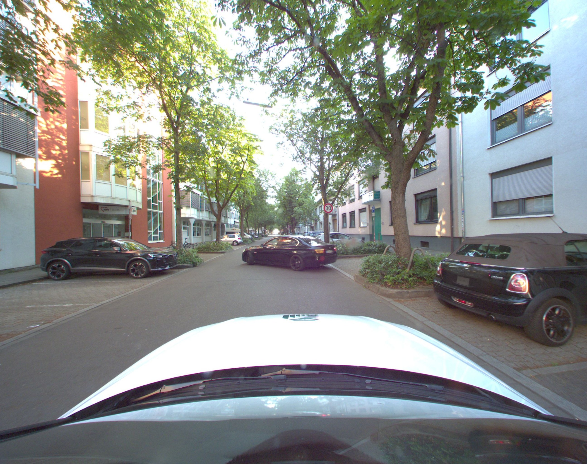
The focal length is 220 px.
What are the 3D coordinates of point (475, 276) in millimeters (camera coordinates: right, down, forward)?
(2780, 700, 3428)

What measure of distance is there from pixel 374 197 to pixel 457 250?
620 inches

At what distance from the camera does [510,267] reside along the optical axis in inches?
122

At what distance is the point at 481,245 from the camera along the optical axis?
3879 millimetres

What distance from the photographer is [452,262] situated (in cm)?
384

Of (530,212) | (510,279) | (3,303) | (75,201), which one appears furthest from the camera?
(75,201)

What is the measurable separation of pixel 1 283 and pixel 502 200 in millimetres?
18179

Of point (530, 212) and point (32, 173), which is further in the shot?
point (32, 173)

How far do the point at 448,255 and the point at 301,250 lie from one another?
17.5 ft

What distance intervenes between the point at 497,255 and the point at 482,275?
1.21ft

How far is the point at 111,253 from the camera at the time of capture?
26.6 feet

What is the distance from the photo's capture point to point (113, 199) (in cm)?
1336

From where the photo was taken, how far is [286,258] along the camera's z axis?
360 inches

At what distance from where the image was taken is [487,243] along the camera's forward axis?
3.61 m

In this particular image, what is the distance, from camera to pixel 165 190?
2199 centimetres

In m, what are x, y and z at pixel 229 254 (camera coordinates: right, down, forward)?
(-5.30, 1.81, 17.05)

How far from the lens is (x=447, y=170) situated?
38.0 feet

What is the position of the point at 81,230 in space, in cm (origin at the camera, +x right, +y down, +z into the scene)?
(-1219, -1, 1236)

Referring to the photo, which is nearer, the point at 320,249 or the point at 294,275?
the point at 294,275

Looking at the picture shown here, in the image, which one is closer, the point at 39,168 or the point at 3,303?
the point at 3,303

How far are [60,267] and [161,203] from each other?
14.7 meters

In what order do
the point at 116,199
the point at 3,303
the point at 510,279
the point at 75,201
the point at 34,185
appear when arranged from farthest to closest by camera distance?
the point at 116,199 → the point at 75,201 → the point at 34,185 → the point at 3,303 → the point at 510,279

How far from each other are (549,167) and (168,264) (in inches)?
556
